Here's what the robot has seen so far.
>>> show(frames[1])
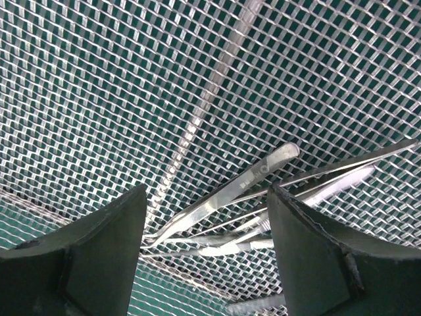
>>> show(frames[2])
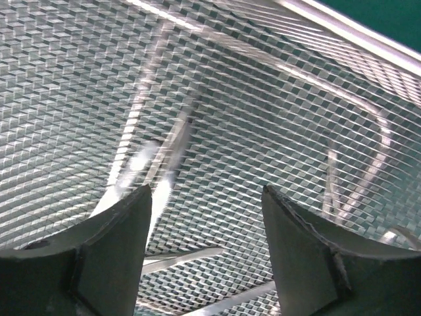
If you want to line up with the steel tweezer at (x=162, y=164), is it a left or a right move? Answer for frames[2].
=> left
